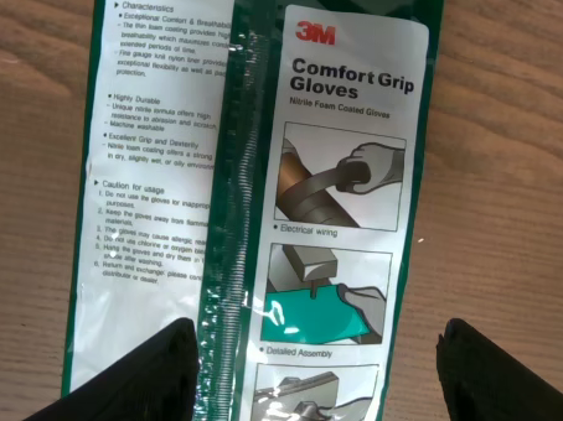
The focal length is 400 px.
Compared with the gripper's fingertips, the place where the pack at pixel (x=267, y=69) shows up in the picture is higher.
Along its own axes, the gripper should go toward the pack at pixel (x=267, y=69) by 1.9 centimetres to the left and 4.8 centimetres up.
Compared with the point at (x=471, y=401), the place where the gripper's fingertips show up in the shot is higher.
